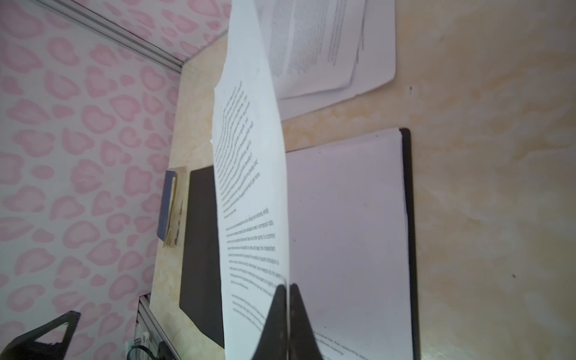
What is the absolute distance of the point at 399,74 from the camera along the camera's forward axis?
8.38 inches

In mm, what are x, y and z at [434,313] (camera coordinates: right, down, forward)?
(128, 107, 173)

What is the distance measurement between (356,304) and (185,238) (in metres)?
0.423

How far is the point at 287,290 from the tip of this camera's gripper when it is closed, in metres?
0.011

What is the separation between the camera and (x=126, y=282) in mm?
633

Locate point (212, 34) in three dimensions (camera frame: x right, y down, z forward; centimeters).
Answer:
(-19.5, -36.3, 53.4)

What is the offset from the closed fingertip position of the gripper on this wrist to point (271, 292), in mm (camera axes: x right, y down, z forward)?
(-8, 11, 23)

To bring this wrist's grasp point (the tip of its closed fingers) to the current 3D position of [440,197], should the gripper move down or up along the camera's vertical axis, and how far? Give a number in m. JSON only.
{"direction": "up", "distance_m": 0.036}

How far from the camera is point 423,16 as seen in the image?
0.204 meters

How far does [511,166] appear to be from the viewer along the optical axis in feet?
0.502

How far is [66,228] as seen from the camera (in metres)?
0.531

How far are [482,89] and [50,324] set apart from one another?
571 millimetres

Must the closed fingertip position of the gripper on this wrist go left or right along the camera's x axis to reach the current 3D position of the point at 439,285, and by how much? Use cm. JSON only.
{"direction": "right", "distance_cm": 13.3}

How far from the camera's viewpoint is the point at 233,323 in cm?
16.8

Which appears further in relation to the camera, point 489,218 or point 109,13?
point 109,13

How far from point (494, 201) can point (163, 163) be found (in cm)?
79.0

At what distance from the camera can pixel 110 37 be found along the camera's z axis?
21.89 inches

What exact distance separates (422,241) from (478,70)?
14.7cm

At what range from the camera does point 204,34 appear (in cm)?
53.9

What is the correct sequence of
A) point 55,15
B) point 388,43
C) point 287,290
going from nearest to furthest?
point 287,290 → point 388,43 → point 55,15

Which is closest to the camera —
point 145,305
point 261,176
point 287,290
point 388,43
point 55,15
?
point 287,290

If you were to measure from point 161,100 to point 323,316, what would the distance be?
2.452 feet

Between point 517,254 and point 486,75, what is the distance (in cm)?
13.5

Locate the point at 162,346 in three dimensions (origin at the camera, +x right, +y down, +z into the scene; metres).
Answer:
(-0.308, 0.386, 0.498)

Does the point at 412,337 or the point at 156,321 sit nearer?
the point at 412,337

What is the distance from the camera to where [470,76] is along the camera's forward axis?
17.5cm

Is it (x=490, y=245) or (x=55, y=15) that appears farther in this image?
(x=55, y=15)
